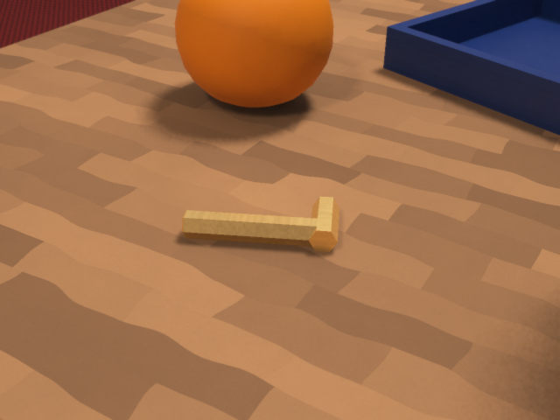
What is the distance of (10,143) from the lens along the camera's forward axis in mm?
272

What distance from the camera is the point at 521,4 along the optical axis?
1.282 feet

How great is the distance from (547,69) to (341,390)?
233 millimetres

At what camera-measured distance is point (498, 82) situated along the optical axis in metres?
0.296

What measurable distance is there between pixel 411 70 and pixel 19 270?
0.674 feet

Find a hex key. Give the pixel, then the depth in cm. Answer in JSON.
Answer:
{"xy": [268, 227], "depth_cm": 21.2}

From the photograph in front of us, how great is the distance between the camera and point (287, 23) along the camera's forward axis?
0.264m

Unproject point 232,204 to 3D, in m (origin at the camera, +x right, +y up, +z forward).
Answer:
(-0.016, 0.002, 0.236)

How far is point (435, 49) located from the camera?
315mm

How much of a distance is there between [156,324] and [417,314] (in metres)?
0.070

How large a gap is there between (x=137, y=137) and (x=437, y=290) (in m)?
0.138

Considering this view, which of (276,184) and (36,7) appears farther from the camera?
(36,7)

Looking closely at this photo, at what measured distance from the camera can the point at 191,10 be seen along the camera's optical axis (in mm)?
271

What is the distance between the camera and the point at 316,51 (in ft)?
0.906

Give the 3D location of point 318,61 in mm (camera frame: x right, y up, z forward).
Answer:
(15, 60, 281)

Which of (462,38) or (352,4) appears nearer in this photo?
(462,38)

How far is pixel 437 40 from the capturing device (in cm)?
31.6

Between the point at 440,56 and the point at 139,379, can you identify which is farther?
the point at 440,56
